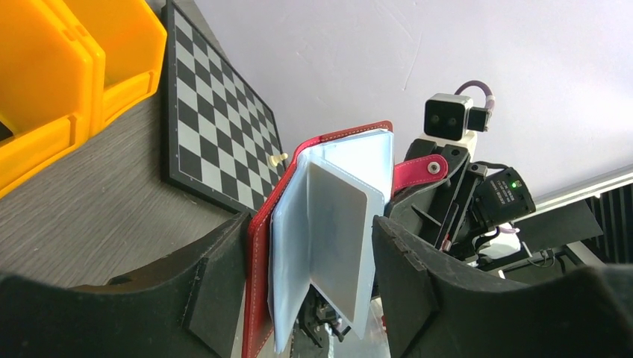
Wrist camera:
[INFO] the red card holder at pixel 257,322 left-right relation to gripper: Left
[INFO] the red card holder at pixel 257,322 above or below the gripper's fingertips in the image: Below
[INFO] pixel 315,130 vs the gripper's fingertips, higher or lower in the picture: Higher
